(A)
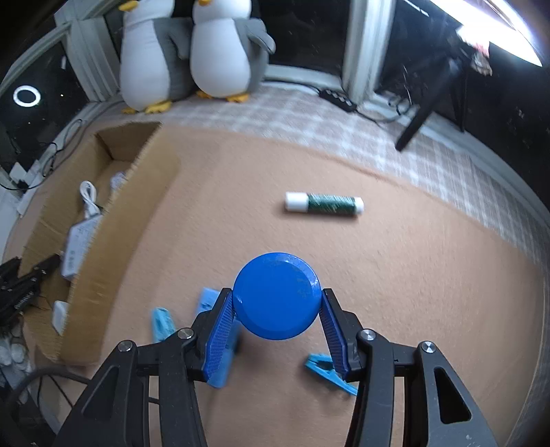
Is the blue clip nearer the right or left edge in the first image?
left
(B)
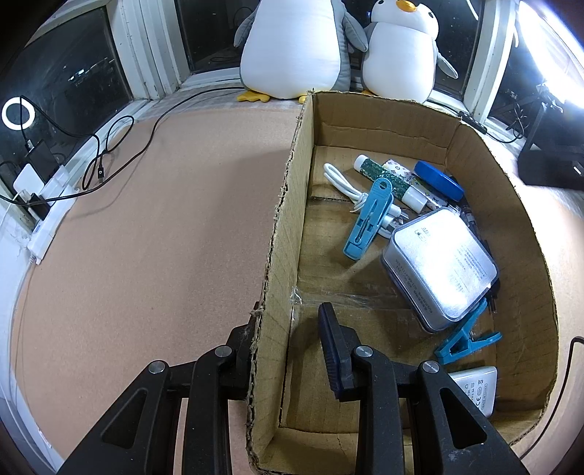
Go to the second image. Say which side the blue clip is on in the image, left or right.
right
